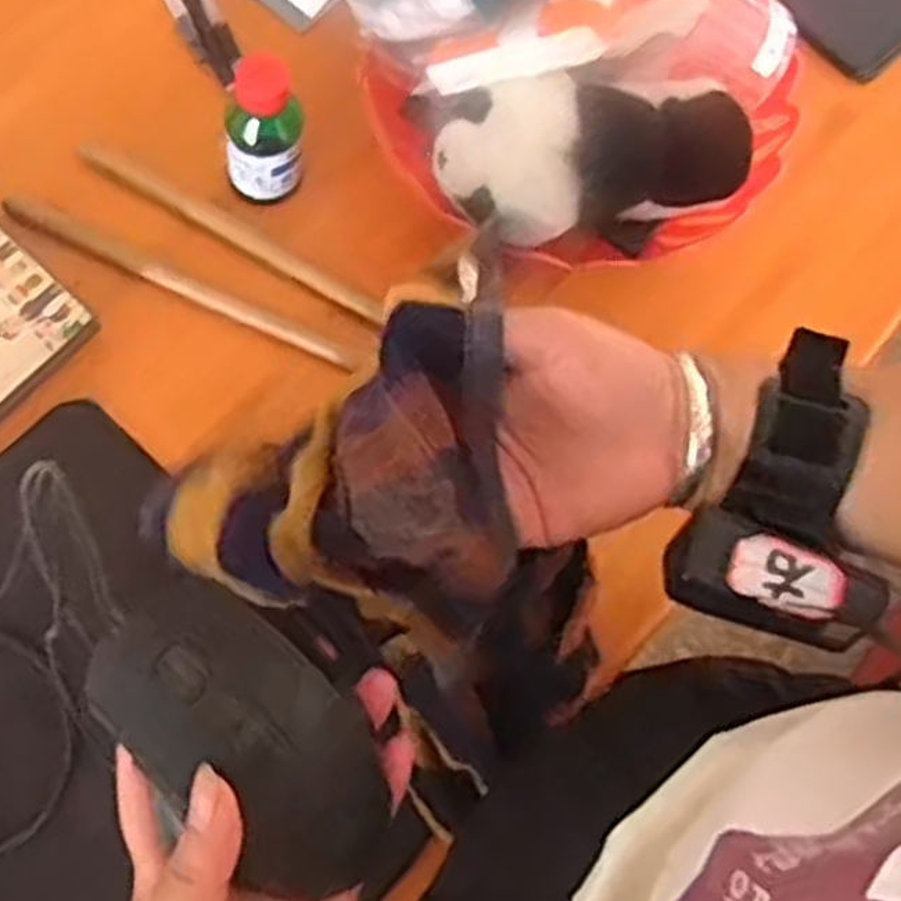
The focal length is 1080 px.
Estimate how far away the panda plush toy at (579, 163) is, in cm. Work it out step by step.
Edge pixels: (407, 115), (753, 141)
Real size ≈ 18.0 cm
Apparent size = √((753 − 407)² + (141 − 115)²) = 347 px
Depth = focal length × real size ÷ apparent size = 1080 × 18.0 ÷ 347 = 56.0 cm
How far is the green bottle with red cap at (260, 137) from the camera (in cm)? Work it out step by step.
Edge pixels: (264, 52), (264, 204)
Real size ≈ 8.5 cm
Apparent size = 204 − 52 = 152 px
Depth = focal length × real size ÷ apparent size = 1080 × 8.5 ÷ 152 = 60.4 cm
